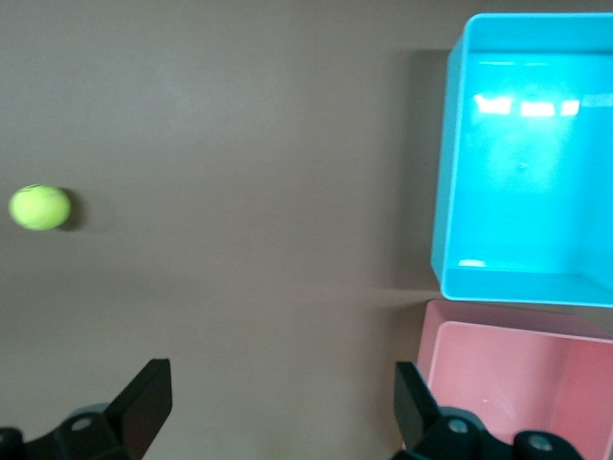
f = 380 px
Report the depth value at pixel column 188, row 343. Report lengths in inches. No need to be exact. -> Approximately 21 inches.
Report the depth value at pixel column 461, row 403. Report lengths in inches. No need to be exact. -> Approximately 21 inches.
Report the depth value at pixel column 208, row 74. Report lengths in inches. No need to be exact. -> Approximately 17 inches.
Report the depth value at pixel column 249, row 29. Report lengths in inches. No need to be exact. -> Approximately 17 inches.
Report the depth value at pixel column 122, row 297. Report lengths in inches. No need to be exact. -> Approximately 21 inches.
